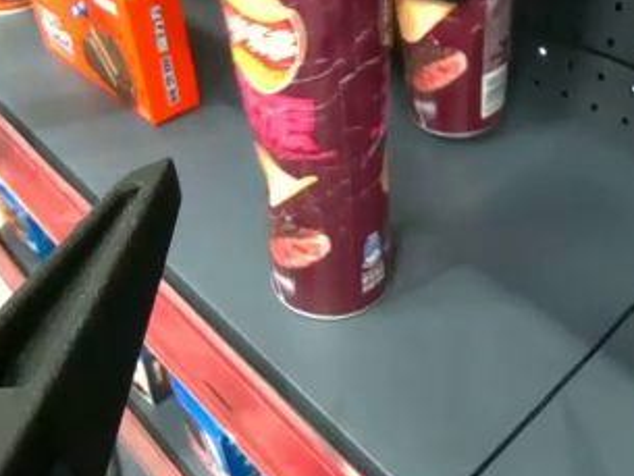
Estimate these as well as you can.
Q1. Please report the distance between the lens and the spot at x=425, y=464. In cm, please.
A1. 29.8 cm.

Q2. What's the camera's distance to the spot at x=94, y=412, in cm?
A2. 9.1 cm.

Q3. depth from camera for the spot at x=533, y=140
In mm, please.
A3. 439 mm.

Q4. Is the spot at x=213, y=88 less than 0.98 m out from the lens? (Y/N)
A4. Y.

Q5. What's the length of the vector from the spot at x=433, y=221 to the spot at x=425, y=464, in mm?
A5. 148 mm.

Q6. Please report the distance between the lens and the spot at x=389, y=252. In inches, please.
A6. 14.1 in.

